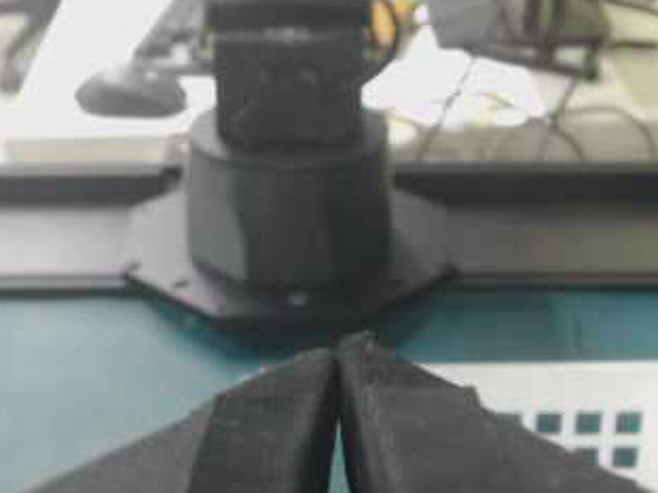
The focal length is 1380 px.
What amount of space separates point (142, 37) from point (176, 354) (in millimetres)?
645

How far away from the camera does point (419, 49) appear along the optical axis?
132.3 centimetres

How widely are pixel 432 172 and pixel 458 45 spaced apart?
0.46 metres

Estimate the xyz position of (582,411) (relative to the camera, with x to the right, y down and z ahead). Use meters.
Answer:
(0.099, 0.065, 0.538)

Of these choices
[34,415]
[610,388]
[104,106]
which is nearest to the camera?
[610,388]

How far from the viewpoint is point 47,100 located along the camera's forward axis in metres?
1.16

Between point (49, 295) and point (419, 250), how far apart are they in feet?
0.69

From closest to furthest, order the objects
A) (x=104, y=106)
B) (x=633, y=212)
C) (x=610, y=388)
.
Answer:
(x=610, y=388)
(x=633, y=212)
(x=104, y=106)

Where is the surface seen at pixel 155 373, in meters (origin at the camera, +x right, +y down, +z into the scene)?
(-0.089, 0.065, 0.705)

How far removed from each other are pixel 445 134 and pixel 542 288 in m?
0.40

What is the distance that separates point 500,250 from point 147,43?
0.57 metres

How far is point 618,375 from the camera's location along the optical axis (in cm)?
52.7

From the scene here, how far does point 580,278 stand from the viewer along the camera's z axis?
77.6 centimetres

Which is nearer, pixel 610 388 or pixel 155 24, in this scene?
pixel 610 388

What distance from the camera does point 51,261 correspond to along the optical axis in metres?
0.82

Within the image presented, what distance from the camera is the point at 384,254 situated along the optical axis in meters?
0.77

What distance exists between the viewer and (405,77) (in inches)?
49.45

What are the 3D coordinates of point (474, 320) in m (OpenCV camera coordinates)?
(0.077, 0.039, 0.728)

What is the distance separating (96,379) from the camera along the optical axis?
697mm

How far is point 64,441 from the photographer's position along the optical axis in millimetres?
648

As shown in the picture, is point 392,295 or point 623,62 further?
point 623,62

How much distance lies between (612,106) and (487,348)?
0.57 m

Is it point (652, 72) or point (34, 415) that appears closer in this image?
point (34, 415)
